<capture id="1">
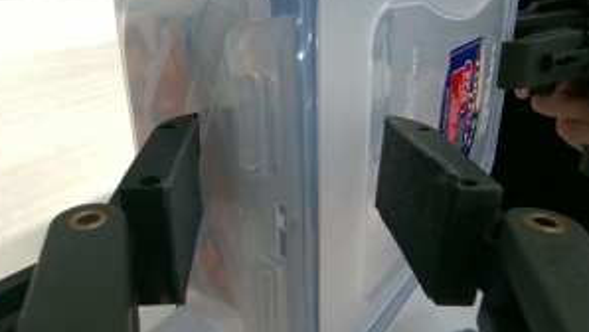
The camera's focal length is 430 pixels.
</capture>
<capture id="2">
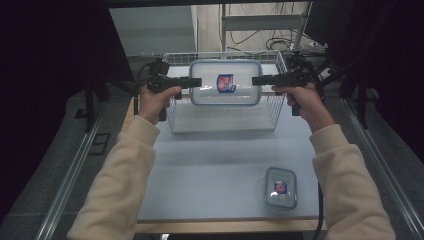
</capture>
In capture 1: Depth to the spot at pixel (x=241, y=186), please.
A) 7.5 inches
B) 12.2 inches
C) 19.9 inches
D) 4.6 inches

D) 4.6 inches

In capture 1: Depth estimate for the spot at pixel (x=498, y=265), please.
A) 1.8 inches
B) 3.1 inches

B) 3.1 inches

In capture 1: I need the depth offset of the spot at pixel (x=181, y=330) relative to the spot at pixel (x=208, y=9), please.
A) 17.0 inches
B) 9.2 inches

B) 9.2 inches

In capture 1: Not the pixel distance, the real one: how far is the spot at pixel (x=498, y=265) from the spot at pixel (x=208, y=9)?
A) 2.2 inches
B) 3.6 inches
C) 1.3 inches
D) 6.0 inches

B) 3.6 inches

